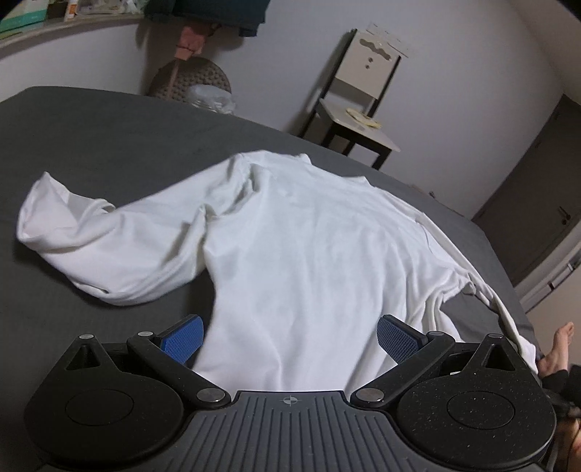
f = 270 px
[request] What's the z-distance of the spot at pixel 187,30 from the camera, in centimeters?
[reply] Somewhere near 80.1cm.
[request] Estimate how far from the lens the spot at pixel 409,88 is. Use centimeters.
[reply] Close to 137.4cm.
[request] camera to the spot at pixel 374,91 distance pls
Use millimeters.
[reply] Looks like 1338mm.
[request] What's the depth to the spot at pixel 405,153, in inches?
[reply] Somewhere near 68.4in.
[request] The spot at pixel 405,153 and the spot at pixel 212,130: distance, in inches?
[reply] About 68.7in apart.
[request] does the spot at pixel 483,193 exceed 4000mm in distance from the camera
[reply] no
